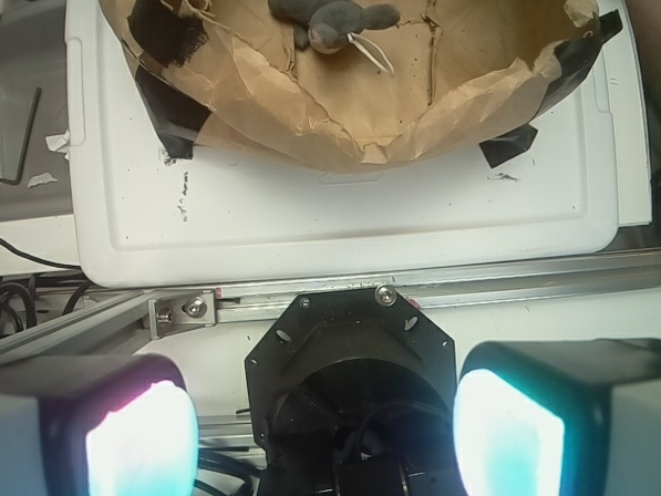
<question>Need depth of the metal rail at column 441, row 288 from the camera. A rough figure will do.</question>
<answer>Approximately 271 mm.</answer>
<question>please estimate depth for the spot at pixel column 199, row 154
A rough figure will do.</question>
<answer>Approximately 274 mm.</answer>
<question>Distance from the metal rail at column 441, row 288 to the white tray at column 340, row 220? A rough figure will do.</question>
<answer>Approximately 89 mm.</answer>
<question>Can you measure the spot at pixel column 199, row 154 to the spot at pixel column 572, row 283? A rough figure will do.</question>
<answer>Approximately 297 mm.</answer>
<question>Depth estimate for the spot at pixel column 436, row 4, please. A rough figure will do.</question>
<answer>Approximately 259 mm.</answer>
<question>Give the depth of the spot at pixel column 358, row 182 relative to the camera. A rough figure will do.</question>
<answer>Approximately 272 mm.</answer>
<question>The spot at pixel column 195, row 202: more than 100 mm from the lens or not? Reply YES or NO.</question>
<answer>YES.</answer>
